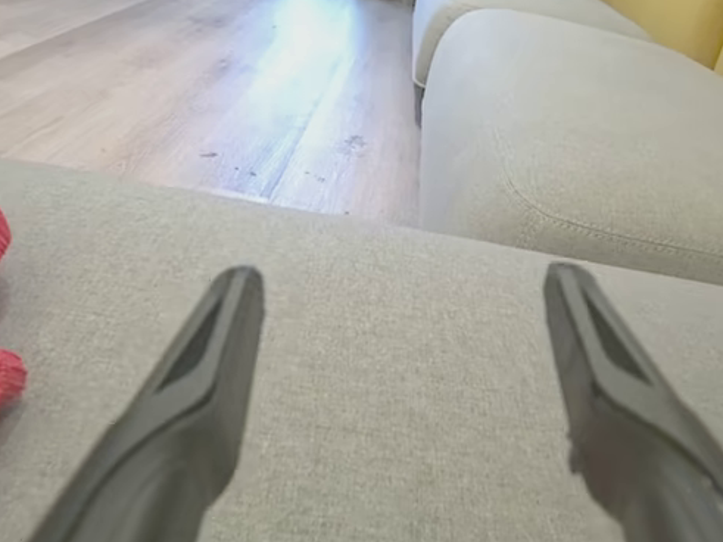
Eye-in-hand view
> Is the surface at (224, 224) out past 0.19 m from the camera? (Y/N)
Y
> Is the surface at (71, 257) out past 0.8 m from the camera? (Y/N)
N
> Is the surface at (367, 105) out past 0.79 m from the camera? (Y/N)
Y
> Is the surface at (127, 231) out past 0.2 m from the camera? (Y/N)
Y
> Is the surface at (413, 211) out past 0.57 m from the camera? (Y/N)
Y
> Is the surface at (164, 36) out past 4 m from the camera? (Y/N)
N
